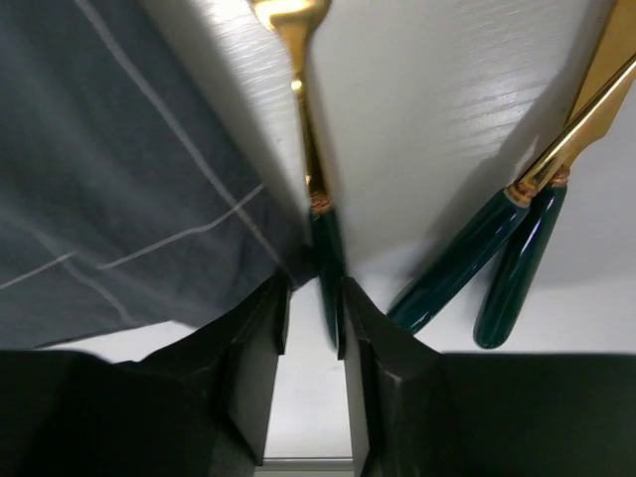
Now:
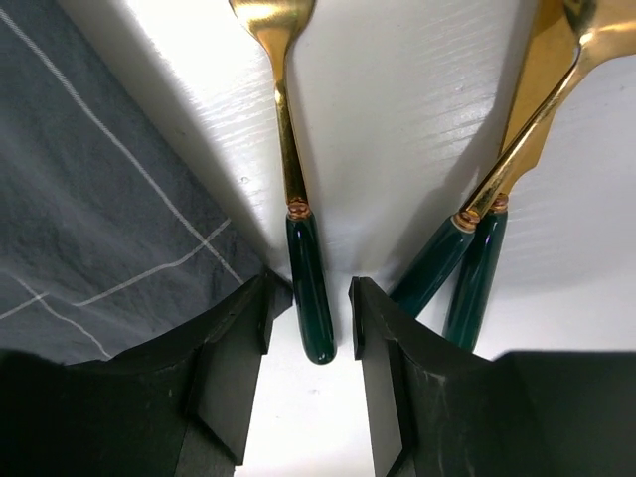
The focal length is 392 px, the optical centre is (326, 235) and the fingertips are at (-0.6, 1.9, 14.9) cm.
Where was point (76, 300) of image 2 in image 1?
[99, 262]
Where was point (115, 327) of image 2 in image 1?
[139, 292]
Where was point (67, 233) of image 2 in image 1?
[93, 191]
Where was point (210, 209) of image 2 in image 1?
[243, 171]
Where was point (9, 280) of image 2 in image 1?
[31, 239]
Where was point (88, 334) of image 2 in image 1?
[111, 298]
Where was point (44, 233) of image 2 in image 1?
[69, 190]
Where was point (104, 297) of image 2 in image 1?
[129, 260]
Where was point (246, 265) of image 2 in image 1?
[279, 235]
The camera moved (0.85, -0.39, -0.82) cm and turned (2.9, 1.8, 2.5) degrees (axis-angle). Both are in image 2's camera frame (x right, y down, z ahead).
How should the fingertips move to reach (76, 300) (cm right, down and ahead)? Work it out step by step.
Same point in image 1: (99, 262)
Lens distortion: small
Without the rotation = (99, 262) rotated by (-2.9, -1.8, -2.5) degrees = (83, 293)
Shift in x = 83 - 76 = 7 px, too small to triangulate
Depth by eye ~ 14.8 cm
Right of the camera ~ -9.6 cm
Down from the camera ~ 2.5 cm
Offset = (right, down, depth) - fingertips = (-9.6, 2.5, 14.8) - (-0.6, 1.9, 14.9) = (-9.0, 0.6, -0.1) cm
Between the fingers? no
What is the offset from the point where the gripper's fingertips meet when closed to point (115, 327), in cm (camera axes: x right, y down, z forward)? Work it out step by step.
Same point in image 1: (139, 292)
Lens distortion: small
Without the rotation = (139, 292) rotated by (-2.9, -1.8, -2.5) degrees = (125, 322)
Shift in x = 125 - 115 = 10 px
Pixels from centre = 125 - 326 = -201 px
Depth = (focal length * move right - pixels from centre * move ahead) / shift = (392 * 0.85 - (-201) * (-0.82)) / 10 = (333.2 - 164.82) / 10 = 168.38 / 10 = 16.8 cm
Right of the camera ~ -9.2 cm
Down from the camera ~ 4.0 cm
Offset = (right, down, depth) - fingertips = (-9.2, 4.0, 16.8) - (-0.6, 1.9, 14.9) = (-8.6, 2.1, 1.9) cm
Between the fingers? no
